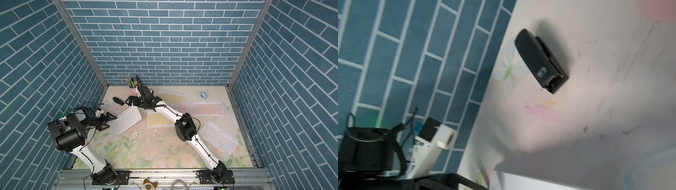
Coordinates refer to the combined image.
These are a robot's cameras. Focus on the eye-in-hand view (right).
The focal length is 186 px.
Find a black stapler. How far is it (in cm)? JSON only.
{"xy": [540, 64], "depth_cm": 24.6}
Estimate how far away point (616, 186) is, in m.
0.177
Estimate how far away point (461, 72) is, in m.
0.423
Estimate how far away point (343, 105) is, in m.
0.327
